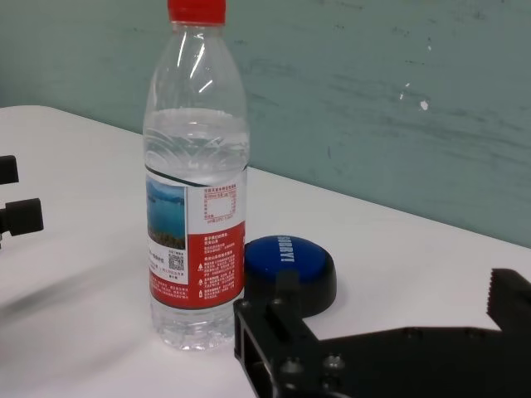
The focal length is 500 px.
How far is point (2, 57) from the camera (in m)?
0.98
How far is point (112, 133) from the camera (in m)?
0.80
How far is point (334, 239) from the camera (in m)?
0.51
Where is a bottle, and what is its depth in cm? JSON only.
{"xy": [196, 132], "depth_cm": 28.2}
